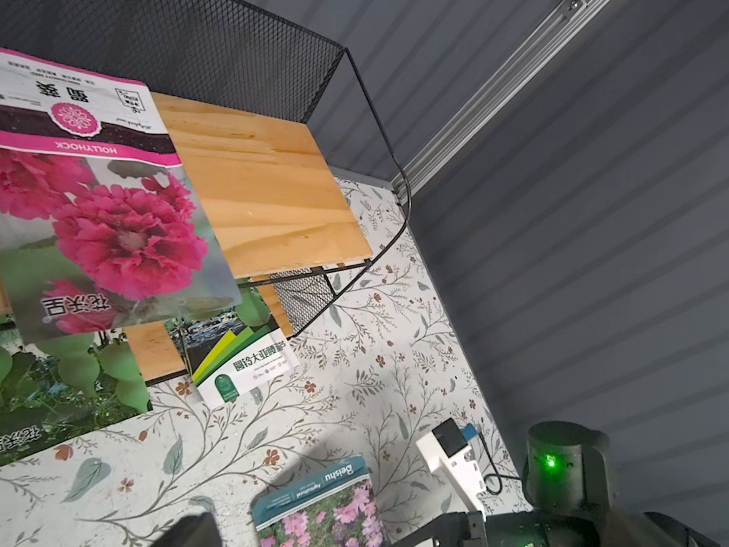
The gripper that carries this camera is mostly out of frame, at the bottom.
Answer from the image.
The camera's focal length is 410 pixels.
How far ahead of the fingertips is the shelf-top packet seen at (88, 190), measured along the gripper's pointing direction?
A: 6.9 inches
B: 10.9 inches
A: 6.9 inches
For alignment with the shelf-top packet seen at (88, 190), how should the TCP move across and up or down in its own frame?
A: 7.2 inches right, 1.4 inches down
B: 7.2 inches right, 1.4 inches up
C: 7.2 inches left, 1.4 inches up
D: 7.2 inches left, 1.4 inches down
C: 7.2 inches left, 1.4 inches up
